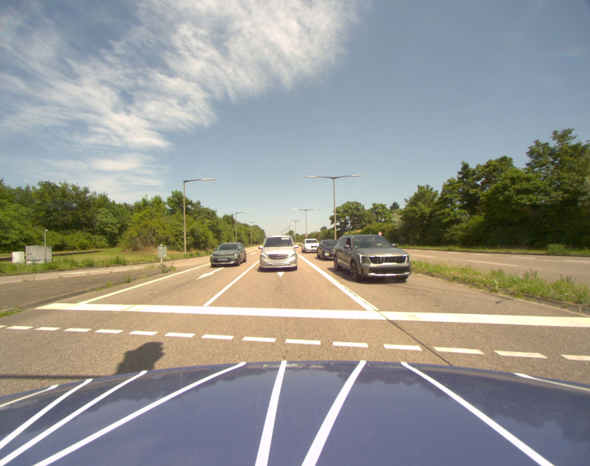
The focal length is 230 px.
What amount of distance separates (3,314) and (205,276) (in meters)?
6.54

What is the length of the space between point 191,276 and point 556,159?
3122 centimetres

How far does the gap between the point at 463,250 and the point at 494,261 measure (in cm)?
937

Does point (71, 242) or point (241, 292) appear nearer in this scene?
point (241, 292)

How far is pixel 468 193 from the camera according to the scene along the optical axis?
30.1 meters

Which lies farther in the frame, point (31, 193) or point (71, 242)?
point (31, 193)

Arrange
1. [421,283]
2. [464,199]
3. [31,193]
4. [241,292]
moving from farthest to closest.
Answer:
[31,193] → [464,199] → [421,283] → [241,292]

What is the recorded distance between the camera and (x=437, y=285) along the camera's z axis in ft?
26.2

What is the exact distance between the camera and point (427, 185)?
34.1 meters

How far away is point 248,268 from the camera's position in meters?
14.5

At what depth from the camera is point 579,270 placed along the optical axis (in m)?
10.3

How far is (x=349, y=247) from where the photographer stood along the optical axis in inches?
437

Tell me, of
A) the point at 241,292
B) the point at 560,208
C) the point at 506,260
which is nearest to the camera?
the point at 241,292

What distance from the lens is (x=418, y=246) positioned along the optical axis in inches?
1216

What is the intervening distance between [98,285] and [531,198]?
30.4 m

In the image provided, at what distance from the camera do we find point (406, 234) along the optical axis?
36.8 metres

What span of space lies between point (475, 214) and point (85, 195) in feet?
220

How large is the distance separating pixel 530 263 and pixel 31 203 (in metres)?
74.1

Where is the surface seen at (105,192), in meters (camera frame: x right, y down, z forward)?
(-45.11, -9.49, 53.74)

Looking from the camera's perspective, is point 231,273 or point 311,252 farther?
point 311,252

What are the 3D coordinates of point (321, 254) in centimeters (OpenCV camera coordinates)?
(199, 168, 1800)

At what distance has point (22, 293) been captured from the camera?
7.48 metres

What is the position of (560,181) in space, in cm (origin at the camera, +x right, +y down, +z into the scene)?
(2131, -406, 2007)
